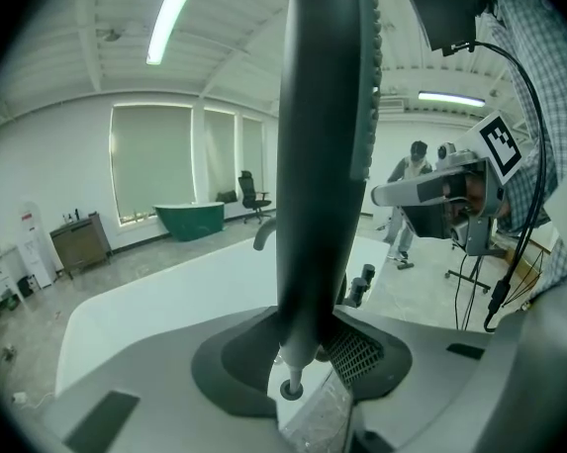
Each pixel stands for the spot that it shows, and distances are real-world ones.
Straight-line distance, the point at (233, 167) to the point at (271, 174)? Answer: around 3.8 feet
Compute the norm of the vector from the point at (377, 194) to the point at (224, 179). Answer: around 12.1 feet
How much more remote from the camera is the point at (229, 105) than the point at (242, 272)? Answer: around 6.5 feet
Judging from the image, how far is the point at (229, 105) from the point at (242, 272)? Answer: around 12.6 feet
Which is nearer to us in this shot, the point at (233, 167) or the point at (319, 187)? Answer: the point at (319, 187)
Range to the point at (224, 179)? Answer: around 10.9 feet
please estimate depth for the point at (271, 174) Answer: around 13.6 feet
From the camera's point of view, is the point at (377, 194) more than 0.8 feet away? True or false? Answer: false
